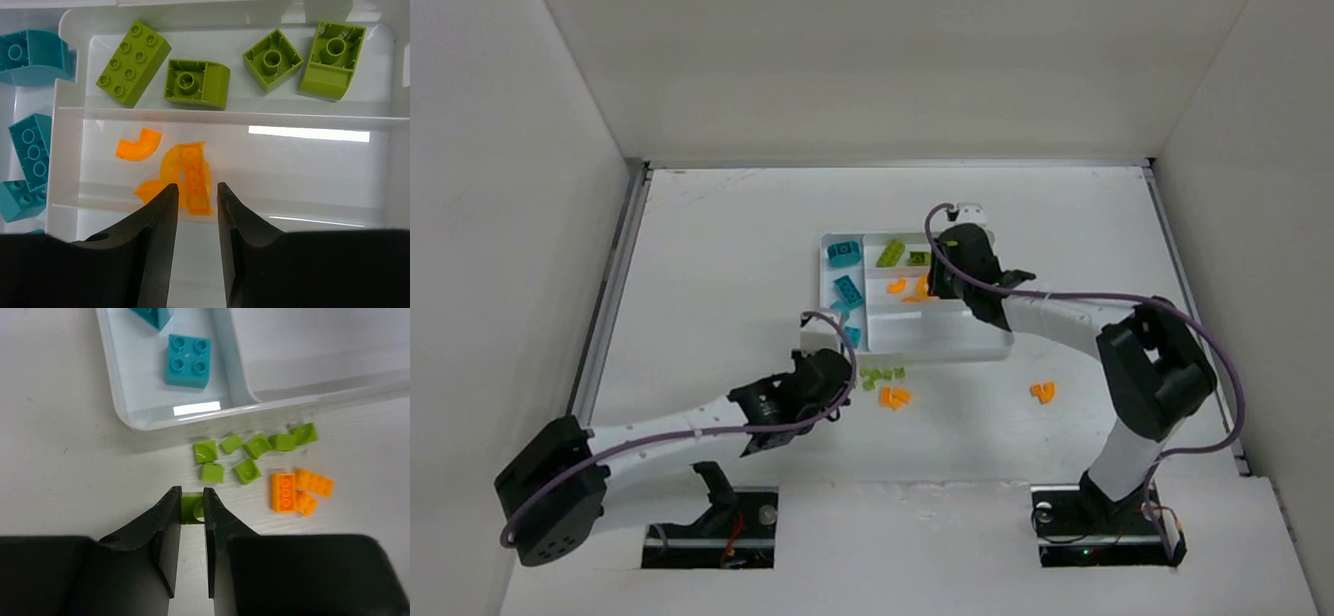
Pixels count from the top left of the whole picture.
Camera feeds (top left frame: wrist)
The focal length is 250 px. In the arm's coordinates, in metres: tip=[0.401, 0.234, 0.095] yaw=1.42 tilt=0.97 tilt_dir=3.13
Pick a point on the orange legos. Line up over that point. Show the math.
Orange legos: pixel (139, 143)
Going straight down, the gripper lands at: (211, 185)
Gap right in the image ≈ -0.064 m
Gap up in the image ≈ 0.036 m
Image right, in the arm's axes = (cos(yaw), sin(yaw)) = (cos(1.42), sin(1.42)) = (0.150, 0.989)
Image up, in the arm's axes = (-sin(yaw), cos(yaw)) = (-0.989, 0.150)
Move = gap right × image right + gap up × image up = -0.064 × (0.150, 0.989) + 0.036 × (-0.989, 0.150) = (-0.045, -0.058) m
Goal = tip + move = (0.401, 0.234) + (-0.045, -0.058) = (0.356, 0.176) m
Distance to move = √((-0.045)² + (-0.058)²) = 0.073 m
Already lined up (within 0.02 m)? 0.073 ≥ 0.02, so no
